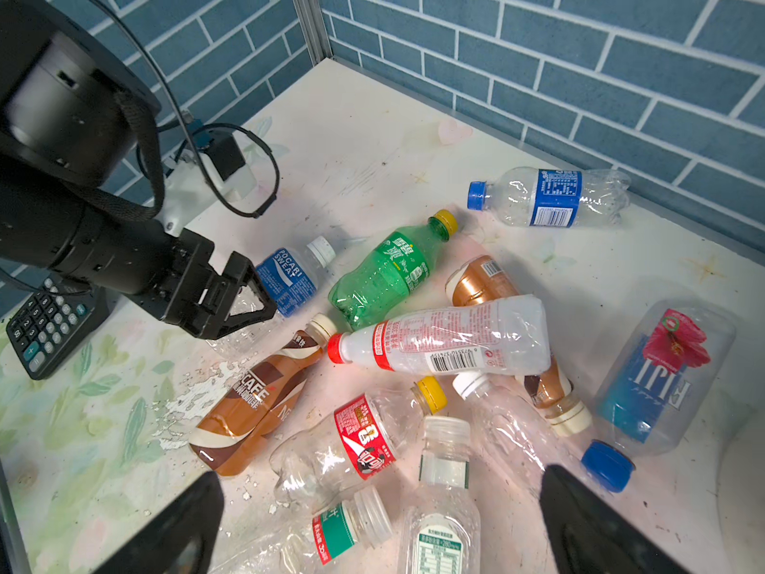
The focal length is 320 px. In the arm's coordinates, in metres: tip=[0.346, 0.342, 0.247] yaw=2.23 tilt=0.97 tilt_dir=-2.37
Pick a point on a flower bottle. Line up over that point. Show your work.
Flower bottle: pixel (661, 375)
Spot straight below the gripper: (415, 487)
Gap right in the picture ≈ 0.201 m
Gap up in the picture ≈ 0.070 m
Picture right, in the arm's axes = (cos(yaw), sin(yaw)) = (cos(2.23), sin(2.23)) = (-0.612, 0.790)
Picture up, in the arm's axes = (-sin(yaw), cos(yaw)) = (-0.790, -0.612)
Move = gap right × picture right + gap up × picture up = 0.201 × (-0.612, 0.790) + 0.070 × (-0.790, -0.612) = (-0.178, 0.116) m
Target = tip + move = (0.346, 0.342) + (-0.178, 0.116) = (0.168, 0.458) m
Length of the move = √((-0.178)² + 0.116²) = 0.212 m
Lined up before the move (within 0.02 m)? 0.212 ≥ 0.02, so no
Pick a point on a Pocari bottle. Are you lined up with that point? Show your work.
Pocari bottle: pixel (540, 198)
Spot straight below the gripper: (415, 487)
Gap right in the picture ≈ 0.151 m
Gap up in the picture ≈ 0.250 m
Picture right, in the arm's axes = (cos(yaw), sin(yaw)) = (cos(2.23), sin(2.23)) = (-0.612, 0.790)
Picture up, in the arm's axes = (-sin(yaw), cos(yaw)) = (-0.790, -0.612)
Move = gap right × picture right + gap up × picture up = 0.151 × (-0.612, 0.790) + 0.250 × (-0.790, -0.612) = (-0.290, -0.034) m
Target = tip + move = (0.346, 0.342) + (-0.290, -0.034) = (0.056, 0.308) m
Length of the move = √((-0.290)² + (-0.034)²) = 0.292 m
Lined up (within 0.02 m)? 0.292 ≥ 0.02, so no
